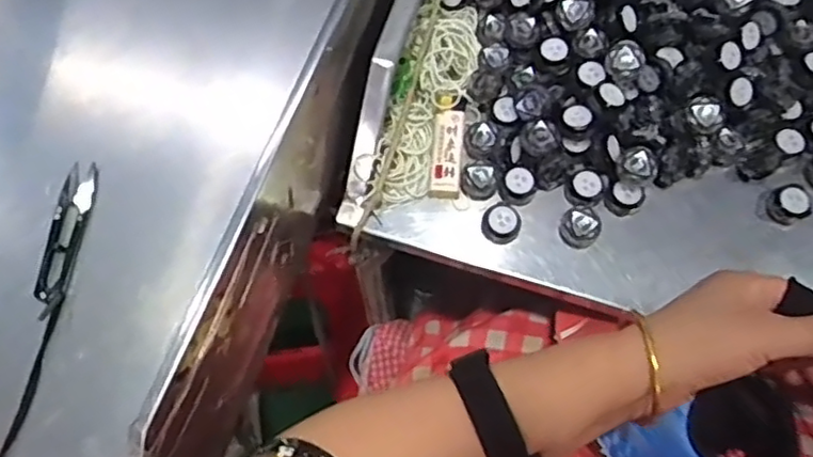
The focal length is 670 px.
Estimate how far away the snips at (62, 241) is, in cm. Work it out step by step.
Opposite edges: (90, 164), (40, 320)
True size ≈ 11.5 cm
Size in pixels = √((90 − 40)² + (320 − 164)²) = 164 px
Distance = focal length × true size ÷ size in pixels = 670 × 11.5 ÷ 164 = 47.0 cm
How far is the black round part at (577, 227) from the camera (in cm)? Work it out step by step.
Opposite edges: (558, 227), (601, 227)
True size ≈ 3.1 cm
Size in pixels = 601 − 558 = 43 px
Distance = focal length × true size ÷ size in pixels = 670 × 3.1 ÷ 43 = 48.3 cm
